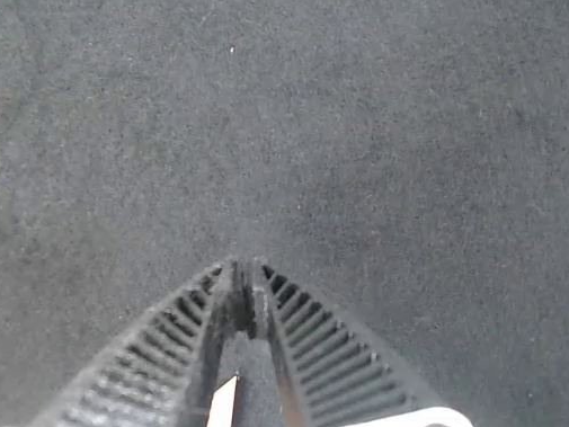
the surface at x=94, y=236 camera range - 16.6 cm.
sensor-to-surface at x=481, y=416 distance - 16.0 cm.
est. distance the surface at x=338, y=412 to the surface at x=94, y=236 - 11.0 cm.
